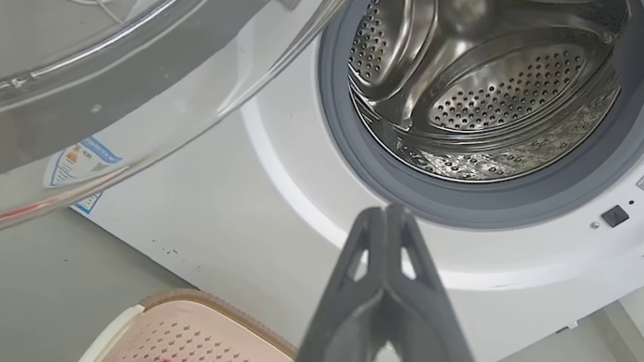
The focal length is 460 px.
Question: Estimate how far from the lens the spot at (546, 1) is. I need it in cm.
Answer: Approx. 70.8 centimeters.

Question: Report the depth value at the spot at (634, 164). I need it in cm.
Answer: Approx. 42.9 centimeters.

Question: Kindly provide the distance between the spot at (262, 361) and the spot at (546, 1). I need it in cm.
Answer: Approx. 68.1 centimeters.

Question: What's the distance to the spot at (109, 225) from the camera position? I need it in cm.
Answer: Approx. 62.2 centimeters.

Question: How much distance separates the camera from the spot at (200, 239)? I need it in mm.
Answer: Approx. 596 millimeters.

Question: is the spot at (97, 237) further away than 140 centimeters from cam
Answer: No.

